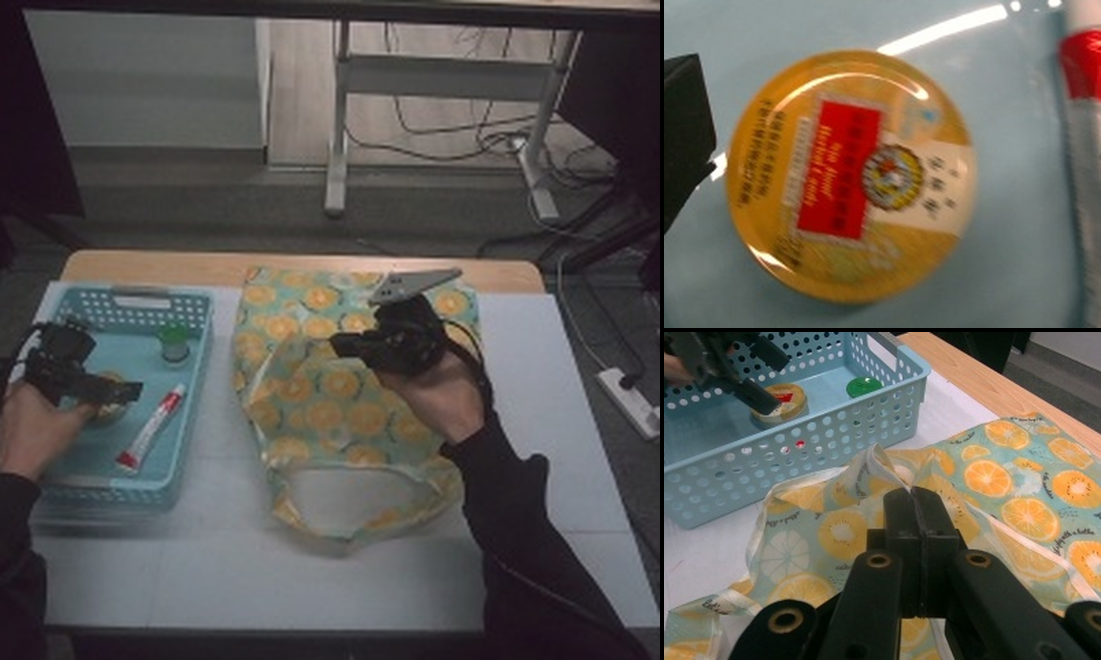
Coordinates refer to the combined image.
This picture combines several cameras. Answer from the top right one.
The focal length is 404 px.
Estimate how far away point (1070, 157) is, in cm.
14.0
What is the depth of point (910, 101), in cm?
11.3
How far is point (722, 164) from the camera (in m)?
0.129
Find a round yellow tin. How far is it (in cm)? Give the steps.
Pixel: (850, 174)
Edge pixels: (850, 51), (850, 301)
Span in the image = 301 − 51 = 250 px
Real span ≈ 6.6 cm
Distance from the camera = focal length × real span ÷ span in the image = 404 × 6.6 ÷ 250 = 10.7 cm
